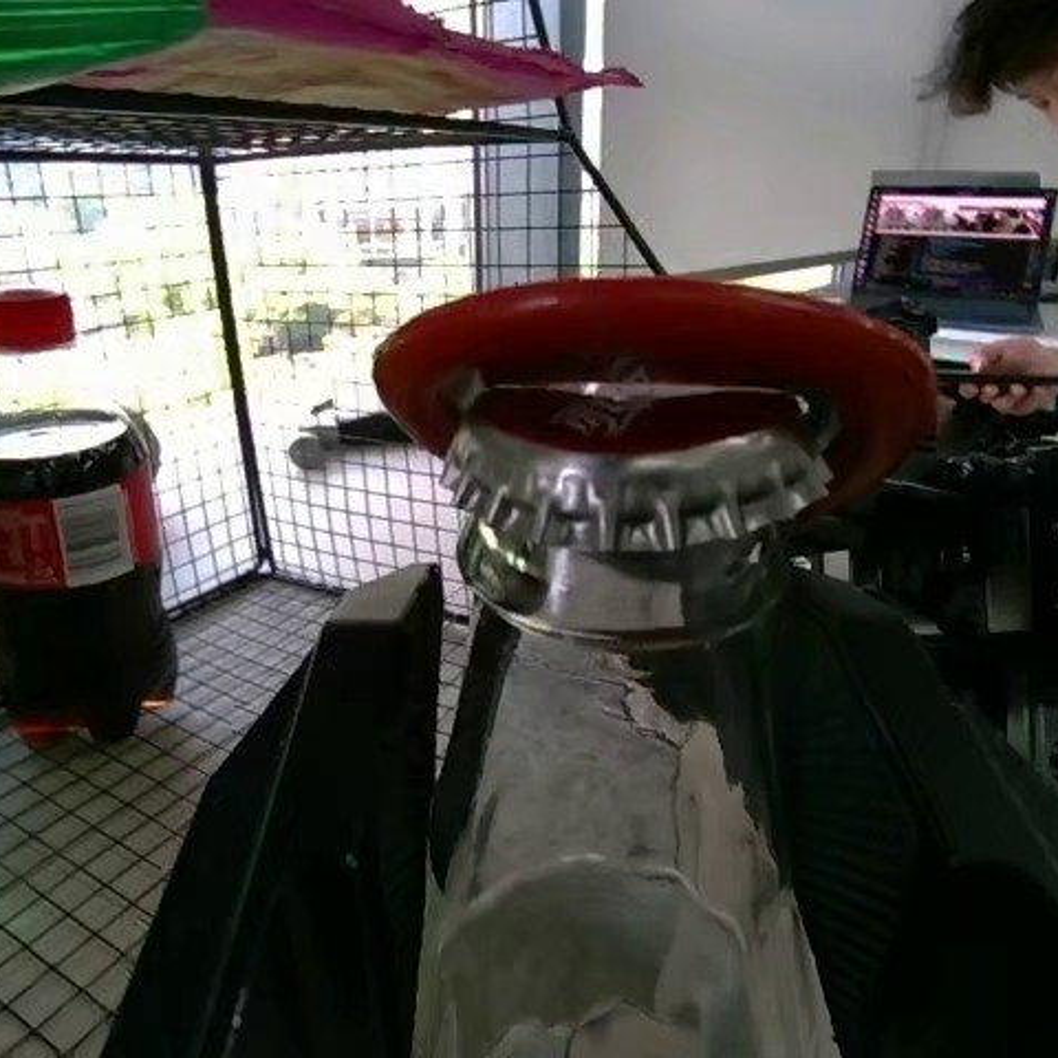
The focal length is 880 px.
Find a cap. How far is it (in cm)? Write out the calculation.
Position in the image: (20, 318)
Endpoints: (20, 289), (20, 351)
Size in the image = 351 − 289 = 62 px
Actual size ≈ 1.9 cm
Distance = focal length × actual size ÷ size in the image = 880 × 1.9 ÷ 62 = 27.0 cm
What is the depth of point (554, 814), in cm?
8.3
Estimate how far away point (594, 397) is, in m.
0.07
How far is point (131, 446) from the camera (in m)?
0.29
